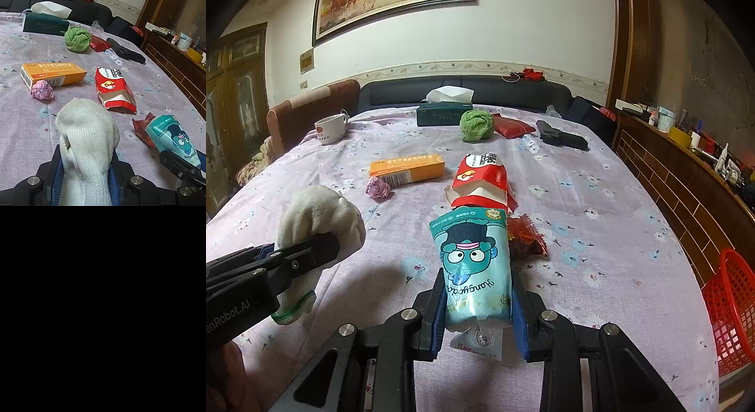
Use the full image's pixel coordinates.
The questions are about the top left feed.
**Question:** Along the viewing direction, how far away is the green tissue box at <45, 23> (millimetres)?
**Answer:** 439 millimetres

**Question:** Find the depth of the torn red-and-white packet at <112, 89>. Report lengths in millimetres.
**Answer:** 267 millimetres

**Question:** which one is more distant the white knit glove at <86, 142> or the green cloth ball at <77, 38>
**Answer:** the green cloth ball

**Question:** With the gripper opened to 44 millimetres, will the pink crumpled paper ball at <41, 89> fit between the fingers? (yes/no)
**Answer:** yes

